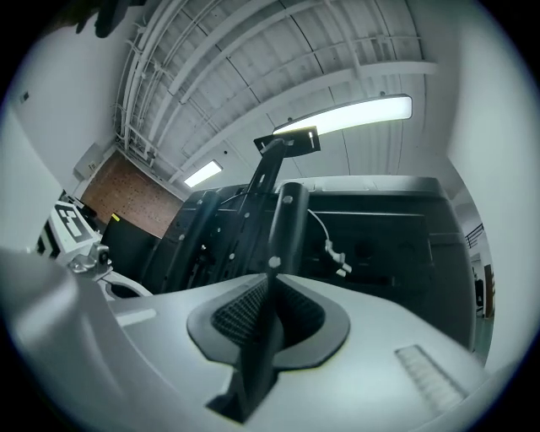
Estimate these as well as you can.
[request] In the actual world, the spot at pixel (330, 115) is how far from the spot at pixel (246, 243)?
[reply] ~43.1in
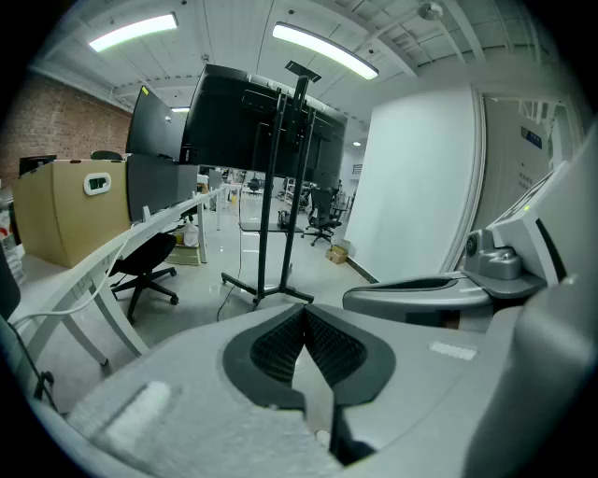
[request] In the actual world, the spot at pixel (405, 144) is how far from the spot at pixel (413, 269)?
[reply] ~53.3in
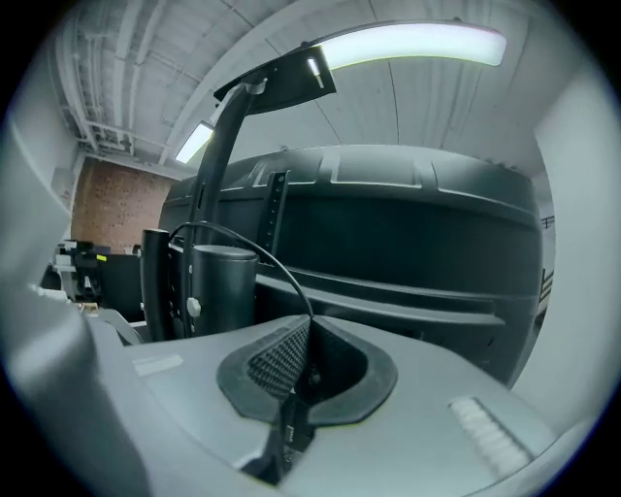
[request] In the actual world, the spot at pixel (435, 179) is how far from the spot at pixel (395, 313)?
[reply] ~8.1in
